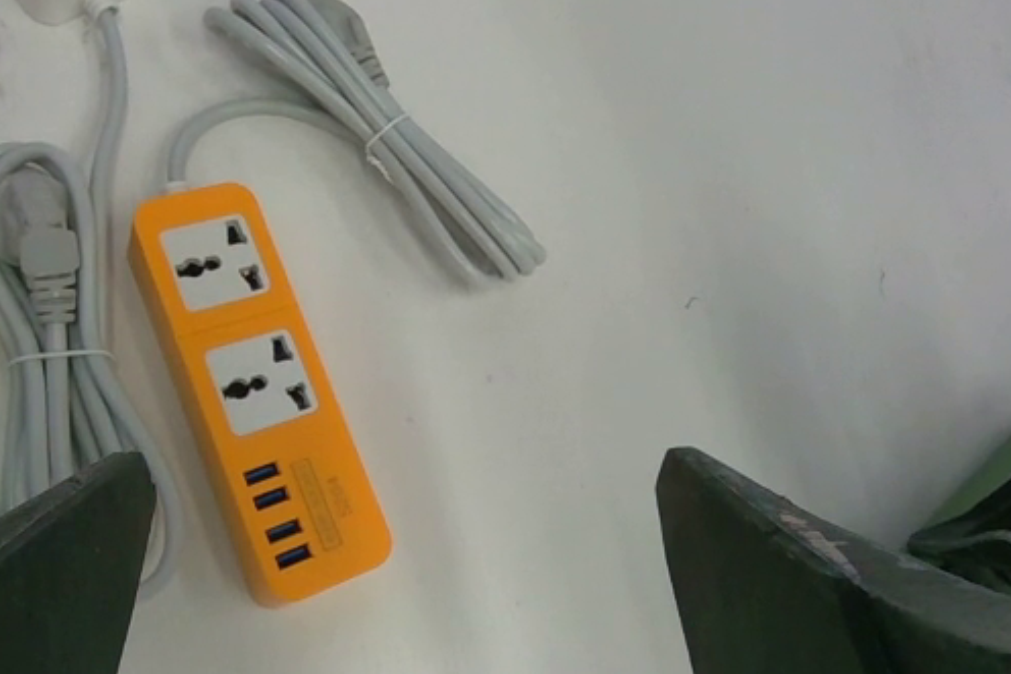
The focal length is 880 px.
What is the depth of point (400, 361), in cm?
37.7
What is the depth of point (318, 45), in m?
0.366
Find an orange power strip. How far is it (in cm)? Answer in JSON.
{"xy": [278, 446], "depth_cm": 31.6}
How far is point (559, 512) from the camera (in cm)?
38.0
